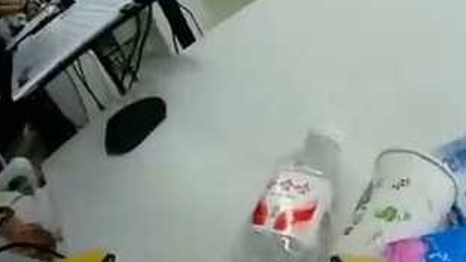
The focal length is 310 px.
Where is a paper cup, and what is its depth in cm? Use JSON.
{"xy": [396, 194], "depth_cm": 16.8}
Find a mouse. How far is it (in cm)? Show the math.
Pixel: (134, 124)
Opposite edges: (106, 150), (158, 97)
Span in the image = sqrt((158 - 106)**2 + (150 - 97)**2) = 74 px
Physical span ~ 10.4 cm
Depth = focal length * physical span / span in the image = 310 * 10.4 / 74 = 43.6 cm
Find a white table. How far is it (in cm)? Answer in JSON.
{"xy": [428, 29], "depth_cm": 36.0}
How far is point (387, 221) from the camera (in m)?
0.161
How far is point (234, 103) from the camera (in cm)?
39.6
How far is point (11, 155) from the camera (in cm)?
130.1
